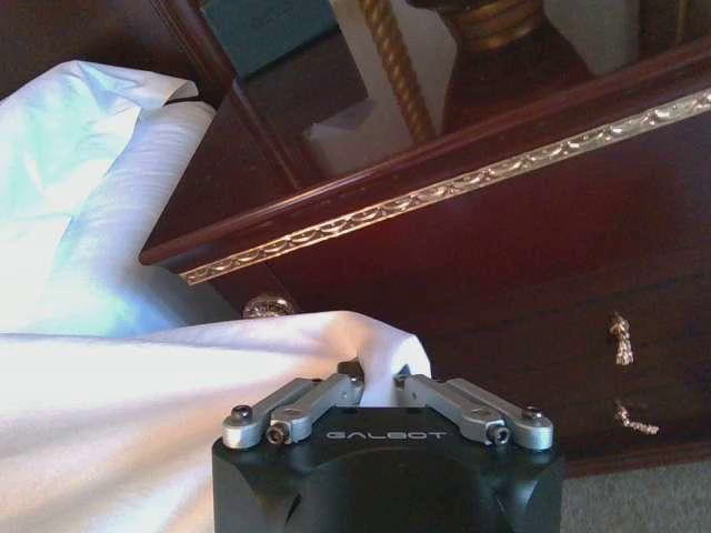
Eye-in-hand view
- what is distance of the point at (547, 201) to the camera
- 12.9 inches
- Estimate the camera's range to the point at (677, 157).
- 11.8 inches
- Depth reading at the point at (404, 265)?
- 14.6 inches
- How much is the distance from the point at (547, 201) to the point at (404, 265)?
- 4.8 inches
